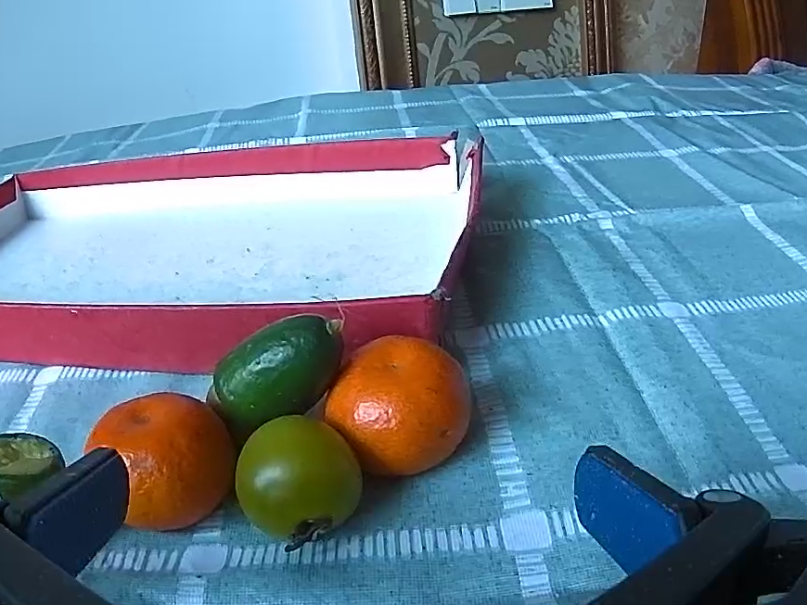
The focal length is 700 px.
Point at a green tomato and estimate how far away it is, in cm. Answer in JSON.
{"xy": [296, 474], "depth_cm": 18.1}
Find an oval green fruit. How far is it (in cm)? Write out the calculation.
Pixel: (275, 366)
Edge pixels: (220, 413), (341, 330)
Span in the image = sqrt((341 - 220)**2 + (413 - 330)**2) = 147 px
Physical span ~ 4.5 cm
Distance = focal length * physical span / span in the image = 700 * 4.5 / 147 = 21.4 cm
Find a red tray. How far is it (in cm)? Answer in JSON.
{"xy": [138, 326], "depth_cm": 26.5}
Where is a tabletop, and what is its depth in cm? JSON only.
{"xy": [733, 262], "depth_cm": 30.7}
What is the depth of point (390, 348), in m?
0.209
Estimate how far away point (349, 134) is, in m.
0.566
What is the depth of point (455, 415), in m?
0.200
